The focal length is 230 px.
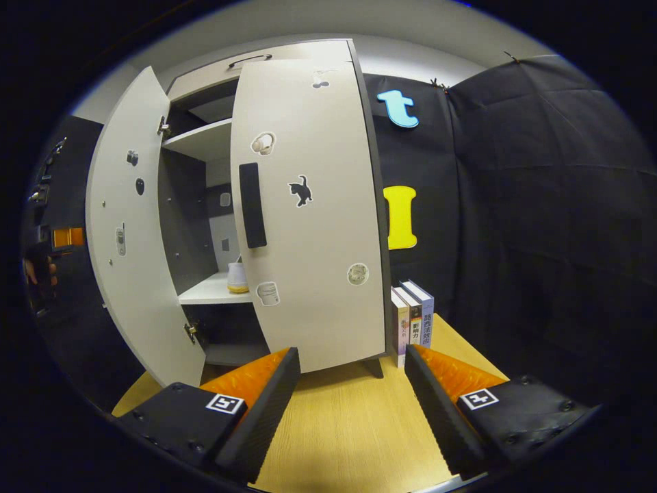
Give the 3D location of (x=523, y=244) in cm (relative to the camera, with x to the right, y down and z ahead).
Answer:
(74.5, -1.7, 58.7)

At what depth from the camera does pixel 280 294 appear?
37.9 centimetres

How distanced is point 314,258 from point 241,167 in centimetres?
21.3

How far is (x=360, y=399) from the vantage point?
41.3cm

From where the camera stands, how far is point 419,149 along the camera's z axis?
837mm

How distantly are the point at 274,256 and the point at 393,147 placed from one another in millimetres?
768

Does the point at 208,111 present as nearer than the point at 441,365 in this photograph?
No

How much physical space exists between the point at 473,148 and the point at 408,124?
0.331 meters

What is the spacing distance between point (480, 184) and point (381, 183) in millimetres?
717

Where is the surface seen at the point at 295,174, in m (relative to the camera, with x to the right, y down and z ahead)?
(-0.056, -0.137, 0.349)

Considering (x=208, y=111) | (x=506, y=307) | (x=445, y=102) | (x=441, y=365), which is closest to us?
(x=441, y=365)

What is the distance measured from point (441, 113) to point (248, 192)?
1.133 meters

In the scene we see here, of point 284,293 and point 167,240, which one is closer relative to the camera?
point 284,293

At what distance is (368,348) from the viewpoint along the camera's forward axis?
0.436m

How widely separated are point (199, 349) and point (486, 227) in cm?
116.1

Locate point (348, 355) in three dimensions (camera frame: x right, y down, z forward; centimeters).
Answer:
(4.1, 27.7, 43.1)

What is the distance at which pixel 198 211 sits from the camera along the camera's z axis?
0.602 metres

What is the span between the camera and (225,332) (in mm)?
597

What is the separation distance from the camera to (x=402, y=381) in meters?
0.453

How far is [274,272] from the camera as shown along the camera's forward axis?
37.0 centimetres

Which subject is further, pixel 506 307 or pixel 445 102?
pixel 445 102

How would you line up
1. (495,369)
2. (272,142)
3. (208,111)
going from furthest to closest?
1. (208,111)
2. (495,369)
3. (272,142)

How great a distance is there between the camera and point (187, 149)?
0.467 meters
